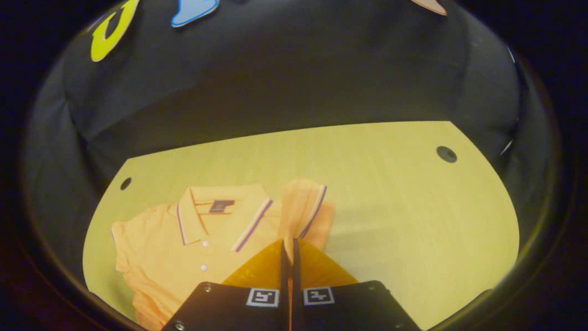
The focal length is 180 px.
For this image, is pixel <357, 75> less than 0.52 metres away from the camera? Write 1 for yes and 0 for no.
1
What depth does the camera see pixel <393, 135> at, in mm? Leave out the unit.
364
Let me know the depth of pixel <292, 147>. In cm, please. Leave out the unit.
38.9
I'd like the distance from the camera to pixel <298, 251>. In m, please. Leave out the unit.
0.116
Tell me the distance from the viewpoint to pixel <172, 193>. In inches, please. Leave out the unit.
12.8
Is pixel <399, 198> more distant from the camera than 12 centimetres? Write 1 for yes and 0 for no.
1
